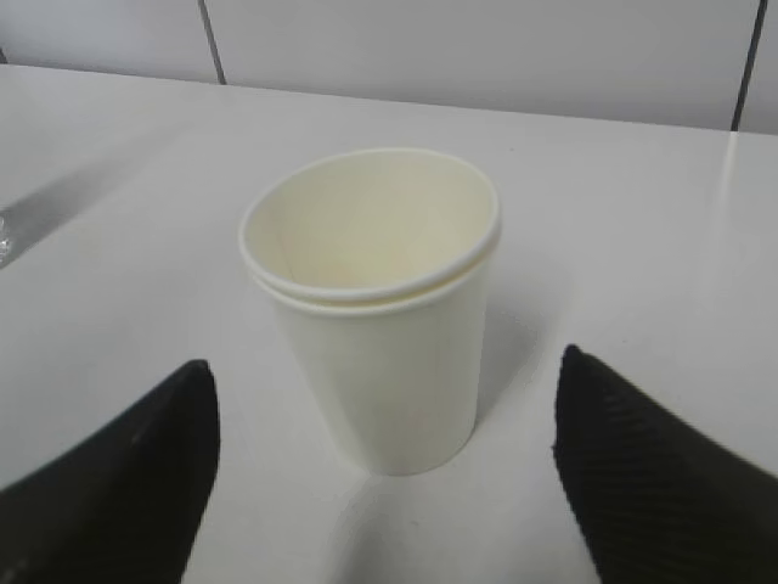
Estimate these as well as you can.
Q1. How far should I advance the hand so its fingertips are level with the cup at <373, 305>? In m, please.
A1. 0.027 meters

